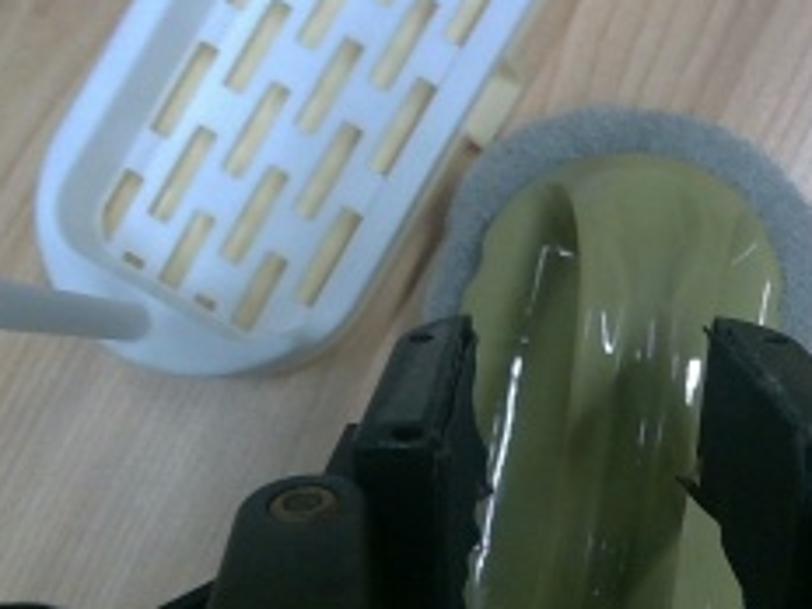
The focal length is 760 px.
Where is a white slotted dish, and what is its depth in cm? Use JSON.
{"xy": [288, 131], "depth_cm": 16.1}
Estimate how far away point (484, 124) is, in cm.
16.9
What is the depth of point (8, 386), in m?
0.175
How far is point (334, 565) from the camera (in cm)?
6.5
